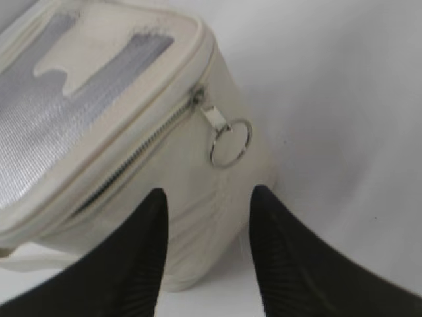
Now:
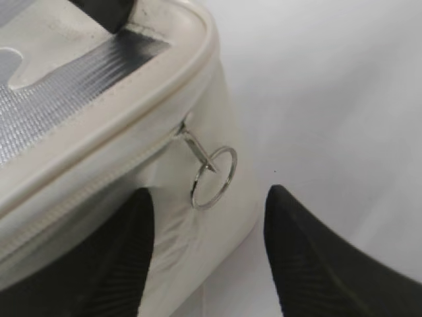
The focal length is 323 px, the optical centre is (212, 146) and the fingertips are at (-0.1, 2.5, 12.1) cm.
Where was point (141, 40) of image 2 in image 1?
[151, 41]
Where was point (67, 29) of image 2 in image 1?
[97, 41]
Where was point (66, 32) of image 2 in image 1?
[97, 44]
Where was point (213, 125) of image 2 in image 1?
[224, 100]
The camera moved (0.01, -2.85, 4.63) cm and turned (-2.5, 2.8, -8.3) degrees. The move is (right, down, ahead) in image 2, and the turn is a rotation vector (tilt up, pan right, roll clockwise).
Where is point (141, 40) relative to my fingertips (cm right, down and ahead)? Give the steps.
Match in image 1: (151, 41)
Lens distortion: small
With the camera's turn undone = (151, 41) rotated by (2.5, -2.8, 8.3) degrees = (151, 15)
Shift in y = 15 - 40 = -25 px
Pixels from centre = 15 - 146 = -131 px
Depth = (focal length * move down - pixels from centre * move ahead) / shift = (323 * (-2.85) - (-131) * 4.63) / (-25) = (-920.55 - (-606.53)) / (-25) = -314.02 / (-25) = 12.6 cm
Right of the camera = (x - centre x) * depth / focal length = (141 - 212) * 12.6 / 323 = -2.8 cm
Down from the camera = (y - centre y) * depth / focal length = (40 - 146) * 12.6 / 323 = -4.1 cm
Offset = (right, down, depth) - fingertips = (-2.8, -4.1, 12.6) - (-0.1, 2.5, 12.1) = (-2.7, -6.6, 0.5) cm
Between the fingers? no
